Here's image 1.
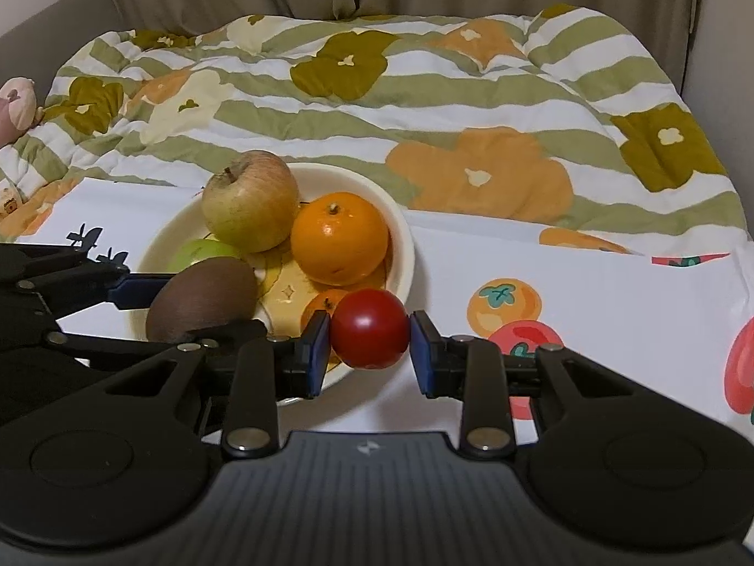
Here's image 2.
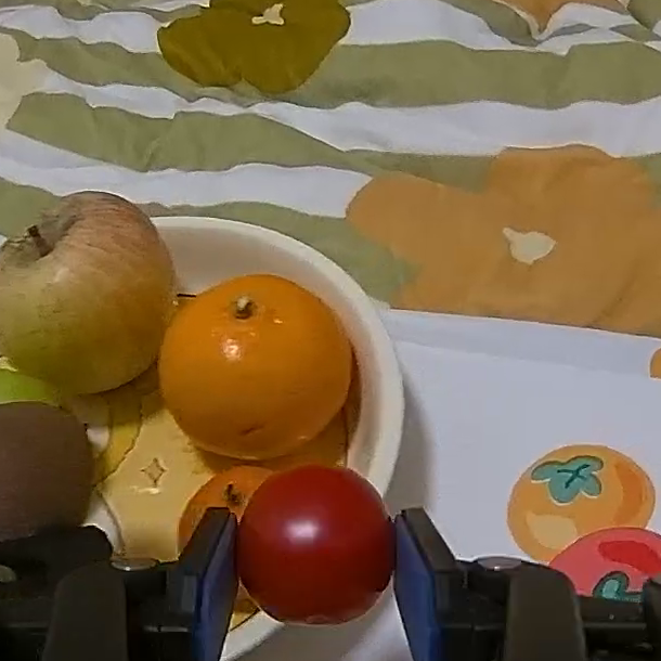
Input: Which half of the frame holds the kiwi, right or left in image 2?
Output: Left.
